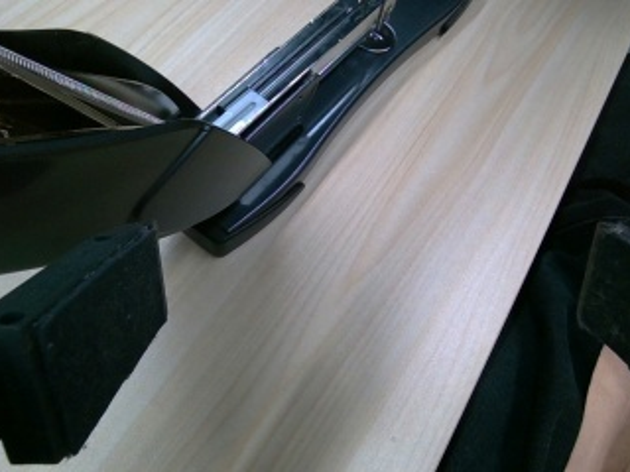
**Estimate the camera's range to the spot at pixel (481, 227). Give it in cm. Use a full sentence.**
The spot at pixel (481, 227) is at a depth of 20.4 cm.

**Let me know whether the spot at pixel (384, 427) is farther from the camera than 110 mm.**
yes

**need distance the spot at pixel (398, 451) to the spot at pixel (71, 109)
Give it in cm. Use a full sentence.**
The estimated distance from the spot at pixel (71, 109) to the spot at pixel (398, 451) is 15.7 cm.

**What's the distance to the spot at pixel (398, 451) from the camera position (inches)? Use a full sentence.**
Relative to the camera, the spot at pixel (398, 451) sits at a depth of 6.5 in.

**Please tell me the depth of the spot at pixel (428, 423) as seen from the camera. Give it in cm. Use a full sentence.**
The spot at pixel (428, 423) has a depth from the camera of 16.9 cm.

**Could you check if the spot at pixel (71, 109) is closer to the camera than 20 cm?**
yes

